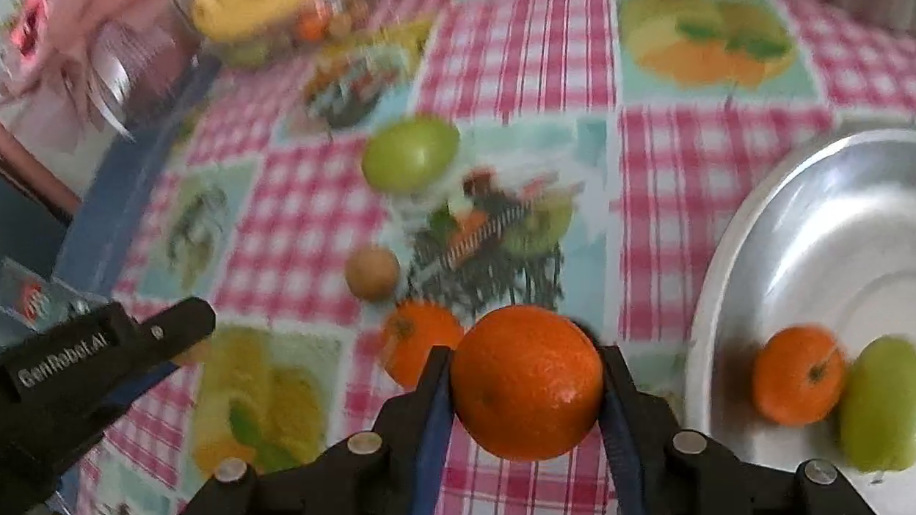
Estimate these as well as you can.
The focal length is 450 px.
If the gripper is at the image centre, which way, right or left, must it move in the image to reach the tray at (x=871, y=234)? right
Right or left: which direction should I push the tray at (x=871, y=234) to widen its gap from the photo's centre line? right
